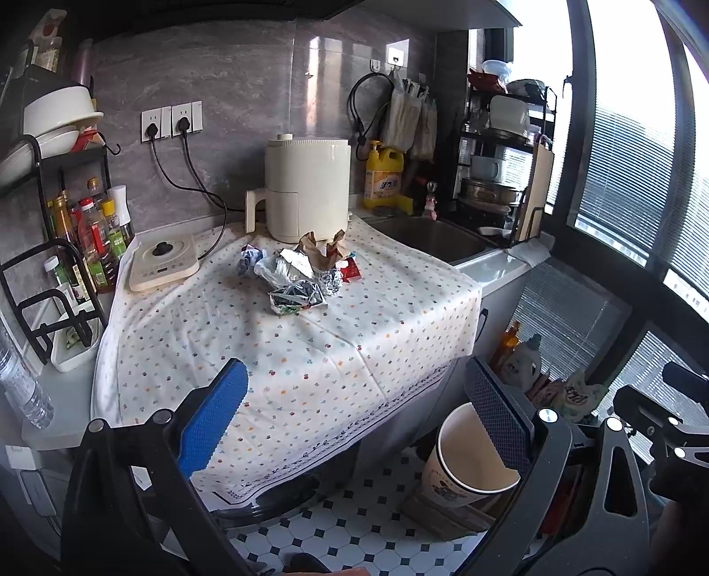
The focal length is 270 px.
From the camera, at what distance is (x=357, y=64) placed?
694mm

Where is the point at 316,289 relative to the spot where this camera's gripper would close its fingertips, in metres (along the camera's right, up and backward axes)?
(-0.060, 0.027, -0.303)

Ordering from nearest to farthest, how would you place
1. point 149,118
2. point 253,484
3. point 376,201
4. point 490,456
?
1. point 253,484
2. point 149,118
3. point 490,456
4. point 376,201

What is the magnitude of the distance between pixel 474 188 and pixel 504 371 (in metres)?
0.74

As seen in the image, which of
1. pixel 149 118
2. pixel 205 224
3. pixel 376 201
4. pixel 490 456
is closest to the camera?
pixel 149 118

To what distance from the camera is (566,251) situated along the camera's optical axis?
74.6 cm

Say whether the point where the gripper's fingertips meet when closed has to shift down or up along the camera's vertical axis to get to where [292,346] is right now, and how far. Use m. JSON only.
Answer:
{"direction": "down", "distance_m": 0.054}

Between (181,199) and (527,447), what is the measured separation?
0.84 metres

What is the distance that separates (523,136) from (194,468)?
0.97 metres

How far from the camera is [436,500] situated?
515 millimetres

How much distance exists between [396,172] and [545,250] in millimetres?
600

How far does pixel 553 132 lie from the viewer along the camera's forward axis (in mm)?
626

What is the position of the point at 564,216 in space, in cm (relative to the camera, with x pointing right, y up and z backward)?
(72.8, 23.2, -71.6)

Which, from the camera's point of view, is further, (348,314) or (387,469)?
(387,469)

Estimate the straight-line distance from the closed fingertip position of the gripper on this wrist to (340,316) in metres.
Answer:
0.31

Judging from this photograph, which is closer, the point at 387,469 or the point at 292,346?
the point at 292,346

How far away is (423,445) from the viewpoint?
109.9cm

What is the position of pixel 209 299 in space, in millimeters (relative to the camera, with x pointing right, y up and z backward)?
(-265, -29, -450)

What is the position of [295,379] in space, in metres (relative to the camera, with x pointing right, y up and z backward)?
(-0.078, -0.127, -0.340)

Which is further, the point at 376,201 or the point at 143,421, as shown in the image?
the point at 376,201

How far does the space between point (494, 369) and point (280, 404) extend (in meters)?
0.99

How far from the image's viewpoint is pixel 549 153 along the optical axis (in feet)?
2.00

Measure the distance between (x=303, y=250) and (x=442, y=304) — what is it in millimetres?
285

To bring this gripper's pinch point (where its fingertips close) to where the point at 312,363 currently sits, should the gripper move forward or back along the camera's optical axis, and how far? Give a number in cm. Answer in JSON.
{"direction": "forward", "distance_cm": 22.4}

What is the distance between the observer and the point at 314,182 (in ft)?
1.92

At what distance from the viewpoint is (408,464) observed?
40.01 inches

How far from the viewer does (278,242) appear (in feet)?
2.14
